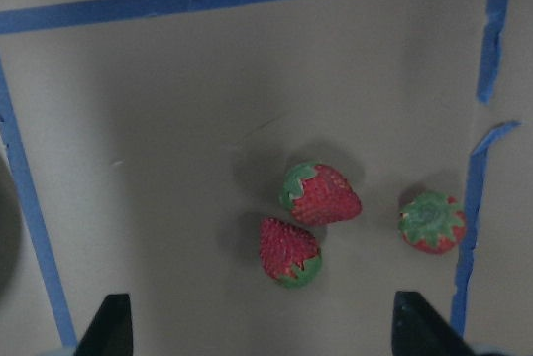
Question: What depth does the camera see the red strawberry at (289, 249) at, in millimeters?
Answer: 234 mm.

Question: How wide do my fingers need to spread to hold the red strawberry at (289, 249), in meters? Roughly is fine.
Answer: 0.03 m.

